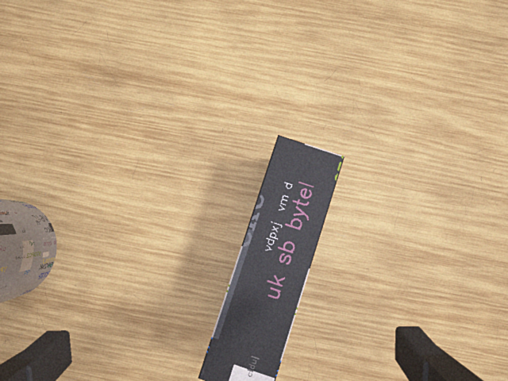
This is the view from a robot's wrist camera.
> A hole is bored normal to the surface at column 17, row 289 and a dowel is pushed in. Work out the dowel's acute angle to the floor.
1 deg
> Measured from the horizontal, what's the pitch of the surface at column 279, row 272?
0 deg
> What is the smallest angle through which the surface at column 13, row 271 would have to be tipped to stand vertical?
0 deg
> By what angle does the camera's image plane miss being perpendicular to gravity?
5 deg
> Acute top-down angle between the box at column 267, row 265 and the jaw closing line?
71 deg
